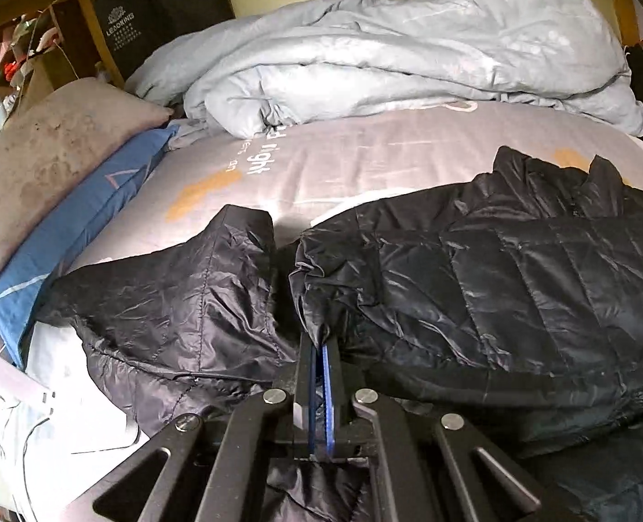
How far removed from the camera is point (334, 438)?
6.5 cm

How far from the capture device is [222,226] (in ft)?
0.72

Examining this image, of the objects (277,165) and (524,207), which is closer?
(524,207)

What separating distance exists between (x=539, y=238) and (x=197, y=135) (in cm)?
73.9

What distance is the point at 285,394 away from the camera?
8.1cm

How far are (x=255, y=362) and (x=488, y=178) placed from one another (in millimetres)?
245

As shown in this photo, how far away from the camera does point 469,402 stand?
0.334 feet

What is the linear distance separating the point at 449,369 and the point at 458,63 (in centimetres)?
49.8

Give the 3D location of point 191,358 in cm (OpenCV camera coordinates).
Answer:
(-8.1, 6.1, 15.3)

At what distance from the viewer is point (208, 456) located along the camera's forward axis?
2.36 inches

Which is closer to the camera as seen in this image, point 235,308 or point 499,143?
point 235,308

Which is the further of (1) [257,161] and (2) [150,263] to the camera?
(1) [257,161]

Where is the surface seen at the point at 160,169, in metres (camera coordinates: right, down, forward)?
(-0.391, -0.227, 0.579)

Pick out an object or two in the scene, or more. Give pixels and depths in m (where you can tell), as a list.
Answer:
- beige pillow [42, 156]
- grey bed sheet [360, 156]: 0.372 m
- shelf [19, 46]
- crumpled light blue duvet [406, 56]: 0.370 m
- black quilted puffer jacket [519, 283]: 0.151 m

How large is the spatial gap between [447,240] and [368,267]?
68mm

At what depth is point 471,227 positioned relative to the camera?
200 millimetres

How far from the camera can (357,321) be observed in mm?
143

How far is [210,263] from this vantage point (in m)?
0.19
